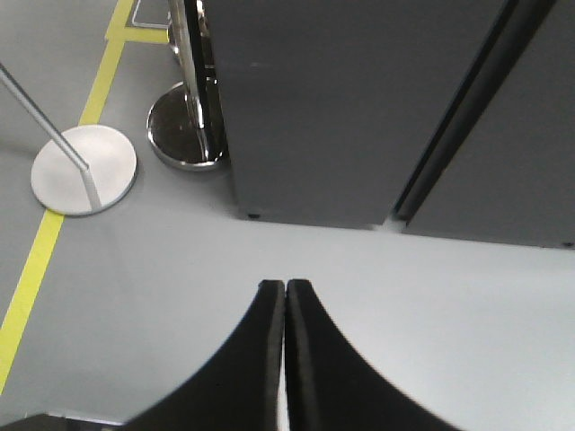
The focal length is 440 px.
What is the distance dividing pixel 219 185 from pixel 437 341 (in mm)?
686

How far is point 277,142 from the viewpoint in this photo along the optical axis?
2.776 ft

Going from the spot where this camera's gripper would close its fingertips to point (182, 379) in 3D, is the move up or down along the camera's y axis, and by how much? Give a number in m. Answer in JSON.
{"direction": "down", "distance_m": 0.376}

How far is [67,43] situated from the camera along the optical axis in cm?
146.3

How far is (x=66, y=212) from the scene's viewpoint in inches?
45.58

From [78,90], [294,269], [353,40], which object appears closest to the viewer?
[353,40]

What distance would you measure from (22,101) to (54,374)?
613 millimetres

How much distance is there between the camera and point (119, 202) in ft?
3.96

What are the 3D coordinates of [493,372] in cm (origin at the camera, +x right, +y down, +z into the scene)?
(46.6, 39.5, 102.4)

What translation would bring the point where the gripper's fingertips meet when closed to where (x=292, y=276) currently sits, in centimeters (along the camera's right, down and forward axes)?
(0.7, 16.3, 99.6)

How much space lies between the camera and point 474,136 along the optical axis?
2.625ft

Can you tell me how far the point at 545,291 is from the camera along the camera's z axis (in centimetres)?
111.1

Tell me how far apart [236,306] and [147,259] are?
26.3cm

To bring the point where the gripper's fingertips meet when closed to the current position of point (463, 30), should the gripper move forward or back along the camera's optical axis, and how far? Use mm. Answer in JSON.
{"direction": "forward", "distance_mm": 480}

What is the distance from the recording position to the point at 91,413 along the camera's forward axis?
97.4 centimetres

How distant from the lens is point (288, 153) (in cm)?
87.9

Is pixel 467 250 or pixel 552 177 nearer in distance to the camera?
pixel 552 177

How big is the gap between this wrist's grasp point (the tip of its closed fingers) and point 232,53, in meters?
0.59

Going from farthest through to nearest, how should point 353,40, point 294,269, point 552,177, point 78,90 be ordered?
point 78,90
point 294,269
point 552,177
point 353,40

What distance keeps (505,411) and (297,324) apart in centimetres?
110.6

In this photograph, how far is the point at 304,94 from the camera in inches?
28.45

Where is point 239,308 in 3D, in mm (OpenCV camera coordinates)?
(-122, 265, 1078)

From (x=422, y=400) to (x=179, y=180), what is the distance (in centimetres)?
82.6

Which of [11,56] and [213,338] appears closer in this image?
[213,338]

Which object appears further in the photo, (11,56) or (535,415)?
(11,56)

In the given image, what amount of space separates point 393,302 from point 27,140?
1.12 metres

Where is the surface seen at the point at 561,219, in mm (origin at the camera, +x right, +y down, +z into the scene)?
(627, 46, 1037)
